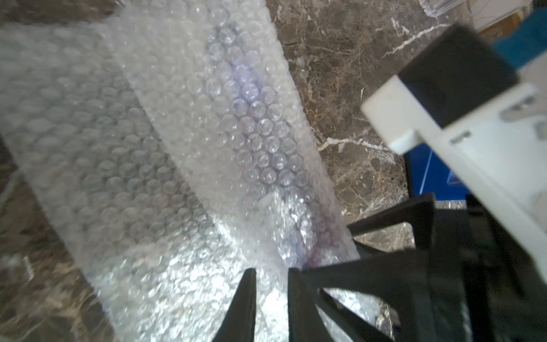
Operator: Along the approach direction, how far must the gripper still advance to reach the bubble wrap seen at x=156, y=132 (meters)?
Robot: Approx. 0.070 m.
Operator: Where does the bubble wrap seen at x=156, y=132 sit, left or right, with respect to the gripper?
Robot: Left, that's it.
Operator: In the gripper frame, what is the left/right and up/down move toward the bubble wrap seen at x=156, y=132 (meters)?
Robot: Shift 0.081 m left and 0.050 m up.
